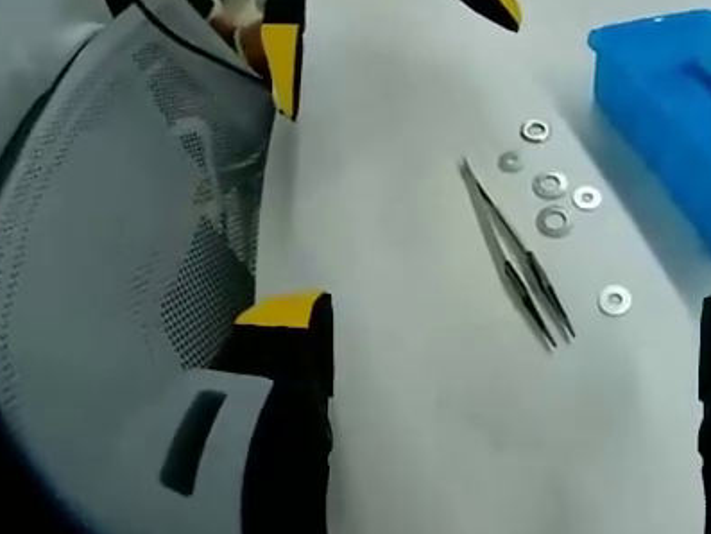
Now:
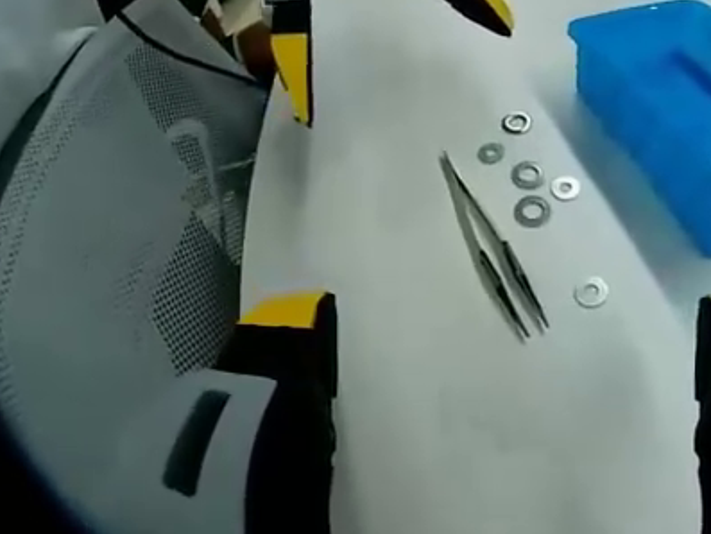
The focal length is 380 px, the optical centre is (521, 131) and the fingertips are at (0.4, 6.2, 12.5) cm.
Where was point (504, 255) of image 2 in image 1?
[529, 265]
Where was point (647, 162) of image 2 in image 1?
[664, 172]
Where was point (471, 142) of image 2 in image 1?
[491, 150]
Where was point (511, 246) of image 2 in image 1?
[536, 256]
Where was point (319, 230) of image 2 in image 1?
[333, 235]
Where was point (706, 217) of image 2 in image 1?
out of view
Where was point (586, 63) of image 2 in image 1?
[604, 73]
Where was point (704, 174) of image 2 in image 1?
out of view
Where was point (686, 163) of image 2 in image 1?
[703, 175]
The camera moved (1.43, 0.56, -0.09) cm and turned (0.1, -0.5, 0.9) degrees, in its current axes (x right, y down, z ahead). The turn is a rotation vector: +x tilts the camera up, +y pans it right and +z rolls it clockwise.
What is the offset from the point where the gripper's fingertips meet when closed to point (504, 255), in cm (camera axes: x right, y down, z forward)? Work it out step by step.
In image 1: (529, 265)
Lens distortion: small
Without the rotation = (529, 265) rotated by (-0.1, 0.5, -0.9) degrees = (534, 266)
Disparity in x = 534 - 504 = 30 px
Pixels from centre = 534 - 521 = 13 px
Depth = (focal length * move right - pixels from centre * move ahead) / disparity = (380 * 1.43 - 13 * (-0.09)) / 30 = (543.4 - (-1.17)) / 30 = 544.57 / 30 = 18.2 cm
Right of the camera ≈ -0.8 cm
Down from the camera ≈ 6.2 cm
Offset = (right, down, depth) - fingertips = (-0.8, 6.2, 18.2) - (0.4, 6.2, 12.5) = (-1.2, 0.0, 5.7) cm
Between the fingers? no
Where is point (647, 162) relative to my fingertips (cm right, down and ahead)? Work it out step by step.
In image 1: (664, 172)
Lens distortion: too large to triangulate
Estimated depth ≈ 20.5 cm
Right of the camera ≈ 7.1 cm
Down from the camera ≈ 1.8 cm
Offset = (right, down, depth) - fingertips = (7.1, 1.8, 20.5) - (0.4, 6.2, 12.5) = (6.7, -4.4, 8.0) cm
Between the fingers? no
